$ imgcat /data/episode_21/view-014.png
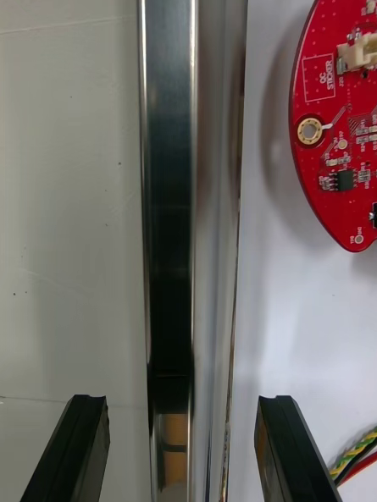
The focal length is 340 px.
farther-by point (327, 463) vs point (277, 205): 3.0 cm
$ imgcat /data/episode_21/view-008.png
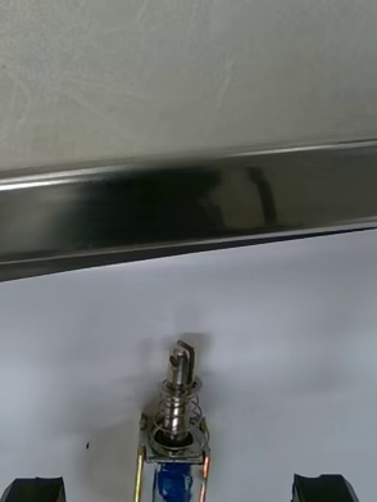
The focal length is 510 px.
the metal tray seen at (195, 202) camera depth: 9.9 cm
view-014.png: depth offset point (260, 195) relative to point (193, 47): 3.7 cm
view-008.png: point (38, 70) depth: 9.0 cm
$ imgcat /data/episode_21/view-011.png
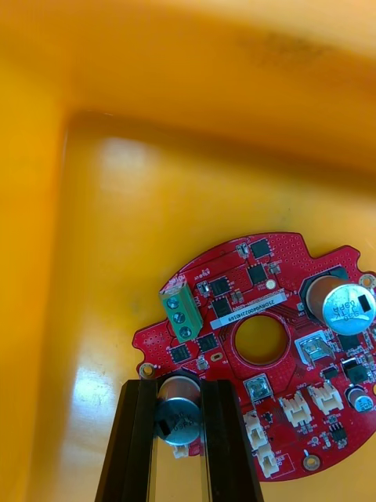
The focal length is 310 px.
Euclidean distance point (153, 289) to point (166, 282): 0.5 cm
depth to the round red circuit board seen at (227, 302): 11.3 cm
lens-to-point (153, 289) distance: 11.2 cm
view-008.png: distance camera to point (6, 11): 8.6 cm
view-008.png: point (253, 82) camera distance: 9.5 cm
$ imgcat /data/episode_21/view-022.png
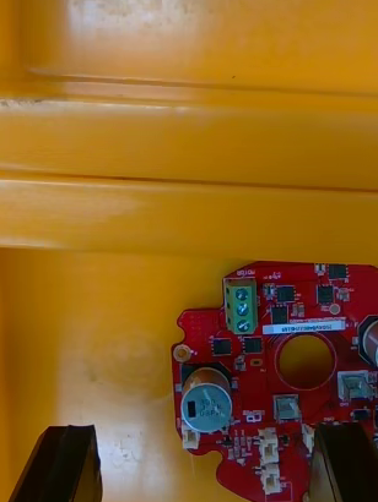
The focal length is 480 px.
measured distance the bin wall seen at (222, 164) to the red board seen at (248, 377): 9.8 cm
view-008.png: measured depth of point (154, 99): 9.4 cm
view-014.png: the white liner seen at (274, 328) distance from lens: 11.1 cm
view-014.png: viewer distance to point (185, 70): 6.2 cm
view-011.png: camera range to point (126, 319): 11.4 cm
